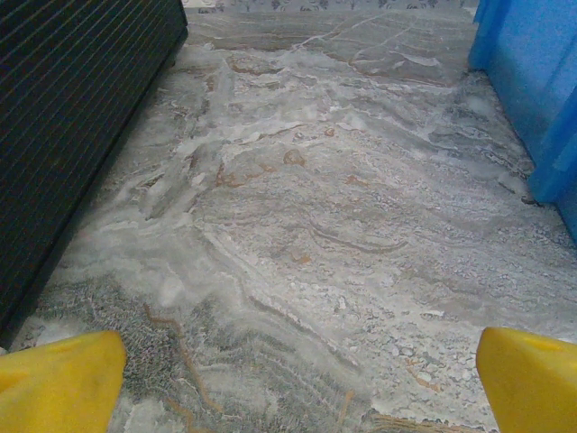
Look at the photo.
depth of the spot at x=12, y=112 = 144 mm
the spot at x=558, y=122 vs the spot at x=171, y=53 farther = the spot at x=171, y=53
more remote of the spot at x=125, y=276 and the spot at x=340, y=121 = the spot at x=340, y=121
distance from camera to the spot at x=215, y=418 = 138 mm
estimated depth of the spot at x=196, y=339 = 157 mm
d(the spot at x=12, y=112, the spot at x=558, y=122) = 245 mm
